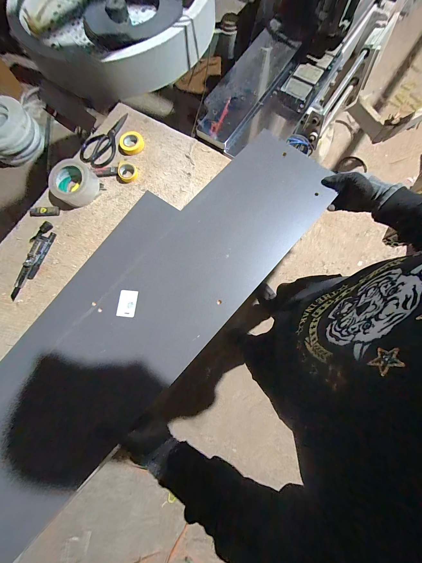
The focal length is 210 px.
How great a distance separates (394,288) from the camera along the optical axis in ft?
0.792

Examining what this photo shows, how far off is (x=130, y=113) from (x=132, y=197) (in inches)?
10.57

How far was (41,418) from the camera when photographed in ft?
1.464

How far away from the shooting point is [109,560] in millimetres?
1187

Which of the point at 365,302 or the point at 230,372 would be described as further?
the point at 230,372

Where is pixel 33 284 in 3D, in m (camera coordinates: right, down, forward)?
(-0.458, 0.008, 0.551)

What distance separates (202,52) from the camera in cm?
86.3

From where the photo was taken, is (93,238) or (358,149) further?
(358,149)

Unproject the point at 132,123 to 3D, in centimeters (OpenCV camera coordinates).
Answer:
(-23.4, -47.0, 63.5)

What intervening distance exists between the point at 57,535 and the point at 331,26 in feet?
8.371

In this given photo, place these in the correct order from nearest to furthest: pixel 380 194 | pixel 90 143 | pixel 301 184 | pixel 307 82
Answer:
pixel 380 194
pixel 301 184
pixel 90 143
pixel 307 82

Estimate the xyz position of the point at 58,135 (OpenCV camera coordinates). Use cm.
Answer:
(-122.1, -117.0, 171.1)

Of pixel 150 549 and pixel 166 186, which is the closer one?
pixel 166 186

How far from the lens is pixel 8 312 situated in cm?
54.2

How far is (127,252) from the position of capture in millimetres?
522

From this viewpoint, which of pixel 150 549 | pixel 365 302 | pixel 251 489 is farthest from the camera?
pixel 150 549

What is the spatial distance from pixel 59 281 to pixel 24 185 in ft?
5.535

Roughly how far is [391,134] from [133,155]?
5.182 ft

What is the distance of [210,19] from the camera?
2.443 feet

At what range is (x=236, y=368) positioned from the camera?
4.684 ft

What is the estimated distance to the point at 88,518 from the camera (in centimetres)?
124.0

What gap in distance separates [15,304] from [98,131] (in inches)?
21.45

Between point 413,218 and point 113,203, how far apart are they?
2.344ft
